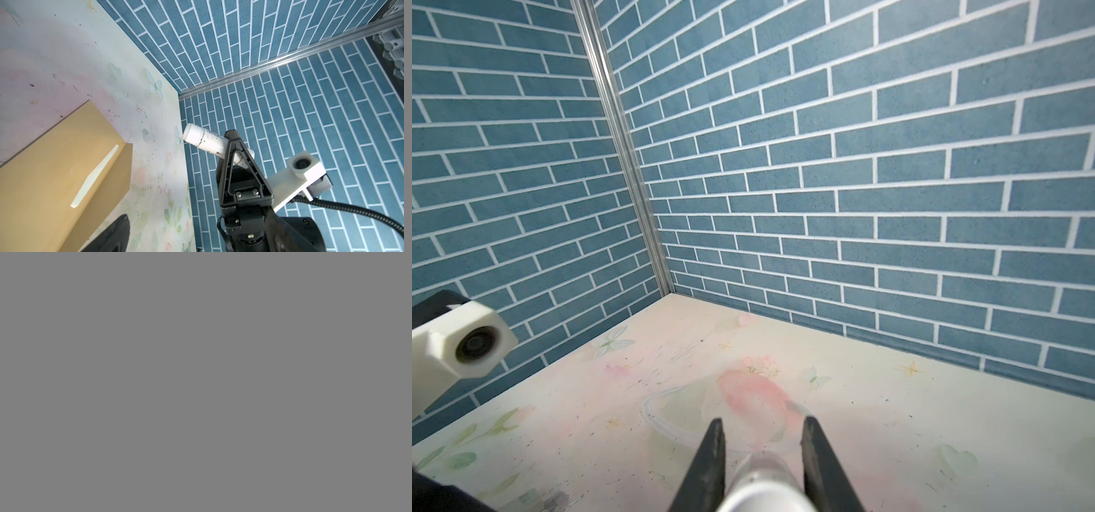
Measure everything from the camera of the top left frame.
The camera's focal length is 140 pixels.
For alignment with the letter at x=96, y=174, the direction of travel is left.
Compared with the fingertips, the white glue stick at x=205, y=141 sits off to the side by 1.3 cm right.
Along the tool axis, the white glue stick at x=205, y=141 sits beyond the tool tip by 9.0 cm.
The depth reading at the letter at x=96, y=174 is 26.0 cm.
